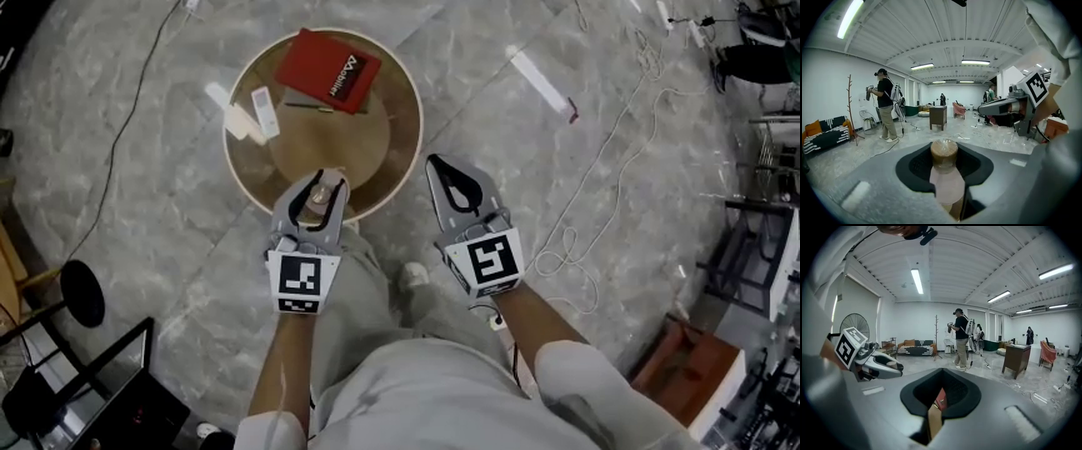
Input: Which would the camera see as farther away: the spot at [890, 92] or the spot at [924, 50]?
Output: spot at [924, 50]
Input: Can you measure the spot at [949, 101] to the spot at [890, 106]? Report lengths in metres. Round it. Leave out the unit.
Output: 5.0
Input: Which is more close to camera, the spot at [949, 101] or the spot at [923, 116]?
Output: spot at [923, 116]
Input: How far is the spot at [951, 136] to the spot at [923, 116]? Report lengths in metres. Round it. Leave out the unit.
Output: 2.4
Input: how far between the spot at [924, 50] and the spot at [890, 92]
Report lengths in metres. Round it. Leave out the unit.
Output: 1.8
Input: Which of the spot at [890, 106] and the spot at [895, 73] is at the greater distance from the camera?
Output: spot at [895, 73]
